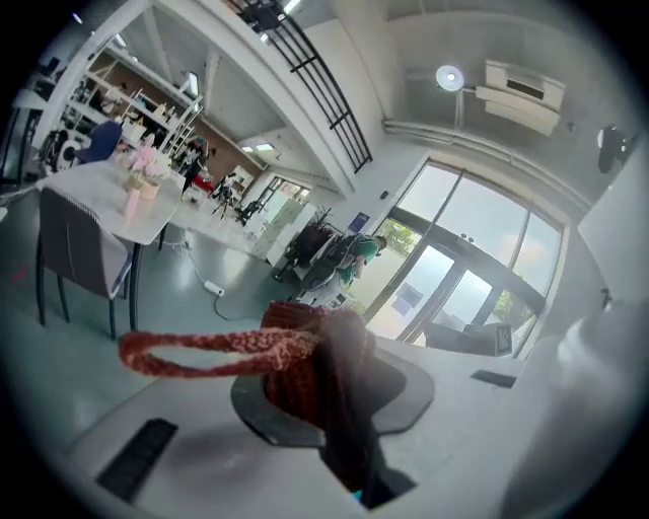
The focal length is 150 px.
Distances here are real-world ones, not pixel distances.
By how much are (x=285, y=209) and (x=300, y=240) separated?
5.498 ft

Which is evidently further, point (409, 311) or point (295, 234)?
point (295, 234)

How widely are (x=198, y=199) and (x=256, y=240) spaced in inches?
94.46

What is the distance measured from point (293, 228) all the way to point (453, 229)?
338.1 centimetres

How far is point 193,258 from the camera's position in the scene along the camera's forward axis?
158.2 cm

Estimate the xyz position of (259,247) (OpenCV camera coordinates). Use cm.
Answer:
(-184.9, -26.5, 398.7)

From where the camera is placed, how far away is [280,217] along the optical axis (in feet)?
12.949

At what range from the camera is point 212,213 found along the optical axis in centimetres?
411.2

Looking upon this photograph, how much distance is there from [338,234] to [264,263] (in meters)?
1.727

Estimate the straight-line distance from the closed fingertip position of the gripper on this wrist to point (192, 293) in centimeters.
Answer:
172.6

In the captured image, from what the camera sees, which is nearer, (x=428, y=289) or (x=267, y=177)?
(x=428, y=289)

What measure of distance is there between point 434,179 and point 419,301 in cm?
278.0

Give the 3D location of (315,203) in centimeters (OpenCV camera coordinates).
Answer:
(-29.3, -151.4, 410.5)

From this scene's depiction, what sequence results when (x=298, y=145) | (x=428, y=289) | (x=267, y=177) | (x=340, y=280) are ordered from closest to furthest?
(x=340, y=280) → (x=428, y=289) → (x=298, y=145) → (x=267, y=177)

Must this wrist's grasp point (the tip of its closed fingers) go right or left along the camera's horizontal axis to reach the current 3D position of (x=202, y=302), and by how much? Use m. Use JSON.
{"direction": "left", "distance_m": 1.205}

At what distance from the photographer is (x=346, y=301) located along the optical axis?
6.577ft

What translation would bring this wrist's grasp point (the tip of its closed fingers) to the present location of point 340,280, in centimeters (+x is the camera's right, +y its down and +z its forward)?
(15.8, 22.2, 170.8)

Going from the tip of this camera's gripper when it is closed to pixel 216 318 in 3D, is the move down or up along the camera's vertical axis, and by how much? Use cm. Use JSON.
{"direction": "down", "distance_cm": 52.1}

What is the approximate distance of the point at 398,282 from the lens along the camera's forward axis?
2.709 meters

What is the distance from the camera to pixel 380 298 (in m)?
2.775

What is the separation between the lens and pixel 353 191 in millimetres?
3567

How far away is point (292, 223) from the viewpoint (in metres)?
3.612

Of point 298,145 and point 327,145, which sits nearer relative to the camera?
point 327,145

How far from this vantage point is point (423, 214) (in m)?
2.835

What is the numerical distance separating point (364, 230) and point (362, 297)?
1.366 metres

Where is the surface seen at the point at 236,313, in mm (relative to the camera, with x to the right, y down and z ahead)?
(-956, 602, 1440)

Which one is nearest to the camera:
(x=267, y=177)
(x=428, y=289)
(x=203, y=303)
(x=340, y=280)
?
(x=203, y=303)
